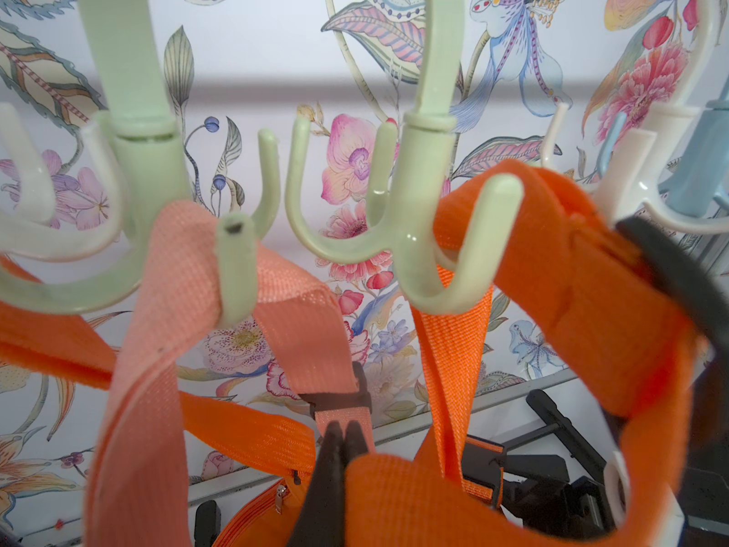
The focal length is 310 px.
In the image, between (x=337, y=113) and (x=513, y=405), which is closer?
(x=337, y=113)

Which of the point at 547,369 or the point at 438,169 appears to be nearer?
the point at 438,169

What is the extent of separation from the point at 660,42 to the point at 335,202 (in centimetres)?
43.5

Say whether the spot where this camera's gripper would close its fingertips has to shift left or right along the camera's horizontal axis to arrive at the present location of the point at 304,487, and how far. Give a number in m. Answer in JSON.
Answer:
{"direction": "left", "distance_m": 0.036}

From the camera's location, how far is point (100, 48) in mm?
67

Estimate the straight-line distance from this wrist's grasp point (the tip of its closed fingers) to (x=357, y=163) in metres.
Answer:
0.27

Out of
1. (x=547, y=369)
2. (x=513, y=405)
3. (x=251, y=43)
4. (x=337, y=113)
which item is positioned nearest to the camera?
(x=251, y=43)

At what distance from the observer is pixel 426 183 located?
96mm

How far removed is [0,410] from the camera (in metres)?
0.30

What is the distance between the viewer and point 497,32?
311 millimetres

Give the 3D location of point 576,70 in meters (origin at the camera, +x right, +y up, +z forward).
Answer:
(0.244, 0.220, 0.366)

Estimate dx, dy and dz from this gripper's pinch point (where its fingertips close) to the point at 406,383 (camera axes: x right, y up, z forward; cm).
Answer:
(7.6, -12.8, 44.1)

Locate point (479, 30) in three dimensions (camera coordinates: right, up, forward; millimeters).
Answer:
(111, 223, 303)

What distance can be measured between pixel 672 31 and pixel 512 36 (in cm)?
23.1

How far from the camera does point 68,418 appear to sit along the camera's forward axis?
0.34 metres

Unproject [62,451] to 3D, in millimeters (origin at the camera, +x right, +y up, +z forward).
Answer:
(-367, -203, 353)

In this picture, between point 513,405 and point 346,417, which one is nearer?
point 346,417

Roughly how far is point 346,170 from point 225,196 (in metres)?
0.12

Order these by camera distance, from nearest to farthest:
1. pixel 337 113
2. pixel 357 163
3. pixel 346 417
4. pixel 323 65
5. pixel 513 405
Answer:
pixel 346 417, pixel 323 65, pixel 337 113, pixel 357 163, pixel 513 405

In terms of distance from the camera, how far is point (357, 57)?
0.897 feet

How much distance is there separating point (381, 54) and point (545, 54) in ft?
0.64

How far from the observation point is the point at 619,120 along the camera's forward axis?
0.41m

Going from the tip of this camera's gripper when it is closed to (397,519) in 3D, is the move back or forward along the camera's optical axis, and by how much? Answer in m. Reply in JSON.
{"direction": "back", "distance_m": 0.034}

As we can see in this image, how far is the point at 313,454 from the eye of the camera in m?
0.20

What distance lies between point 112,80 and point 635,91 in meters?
0.56

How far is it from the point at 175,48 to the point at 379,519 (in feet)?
0.99

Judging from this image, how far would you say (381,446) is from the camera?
513 millimetres
